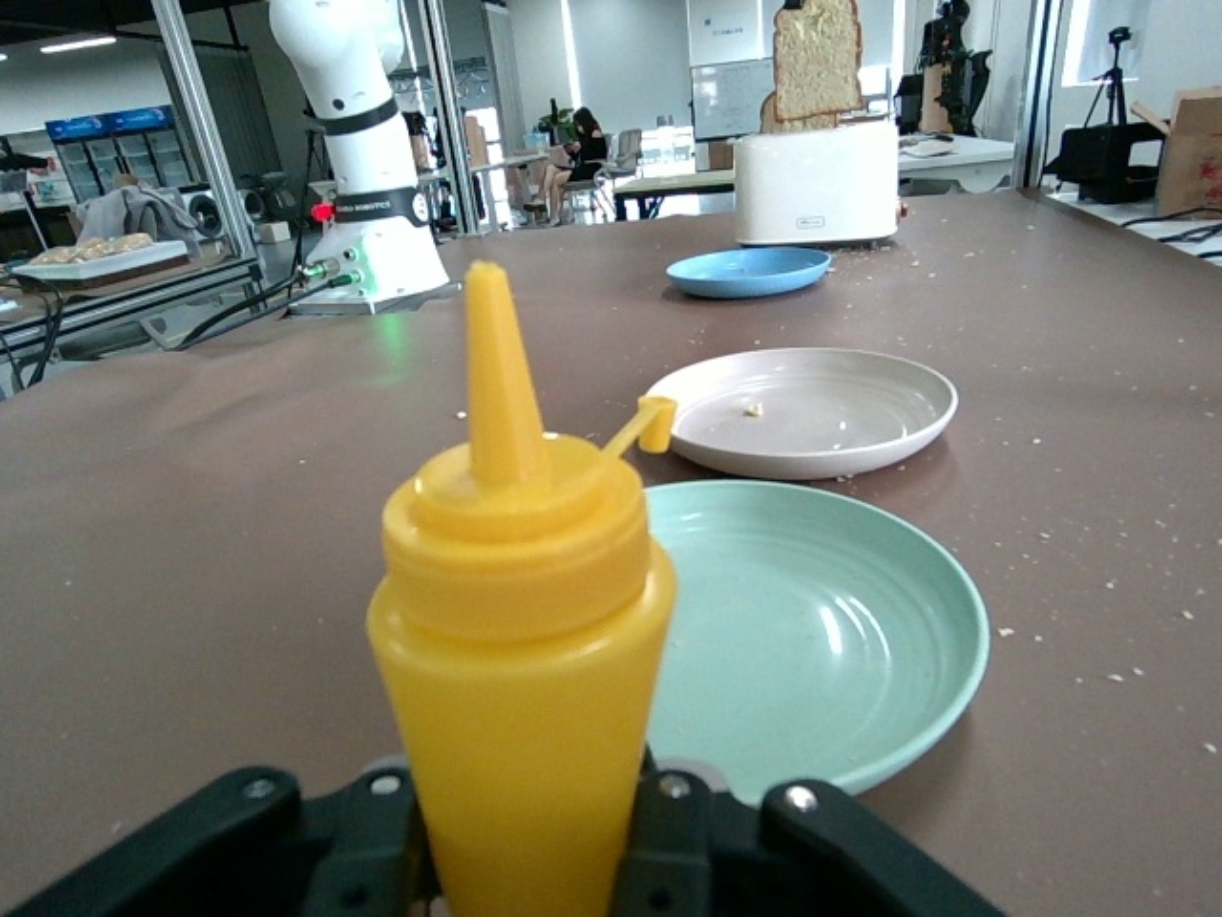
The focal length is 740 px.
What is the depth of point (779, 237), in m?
1.068
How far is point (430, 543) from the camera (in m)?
0.089
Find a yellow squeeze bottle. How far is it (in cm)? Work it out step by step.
Pixel: (524, 600)
Edges: (386, 576), (669, 620)
Apparent size = √((669 - 386)² + (620 - 576)²) = 286 px
Actual size ≈ 3.7 cm
Depth = focal length × actual size / apparent size = 740 × 3.7 / 286 = 9.6 cm
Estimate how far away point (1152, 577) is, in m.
0.314
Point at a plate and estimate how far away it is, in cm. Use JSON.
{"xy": [825, 654], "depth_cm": 28.4}
